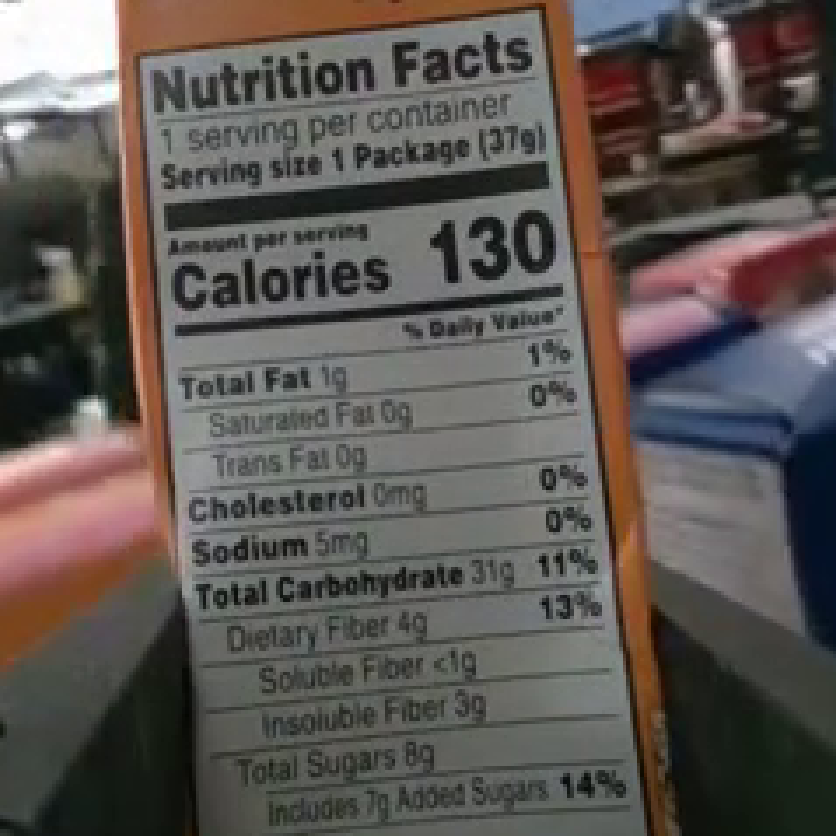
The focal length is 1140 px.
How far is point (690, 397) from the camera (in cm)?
17.7
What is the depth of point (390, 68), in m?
0.094
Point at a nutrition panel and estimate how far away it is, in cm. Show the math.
Pixel: (379, 393)
Opposite edges: (180, 562), (614, 511)
Apparent span = sqrt((614 - 180)^2 + (562 - 511)^2) = 437 px
Actual span ≈ 3.5 cm
Depth = focal length * actual span / apparent span = 1140 * 3.5 / 437 = 9.1 cm
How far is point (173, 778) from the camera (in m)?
0.087
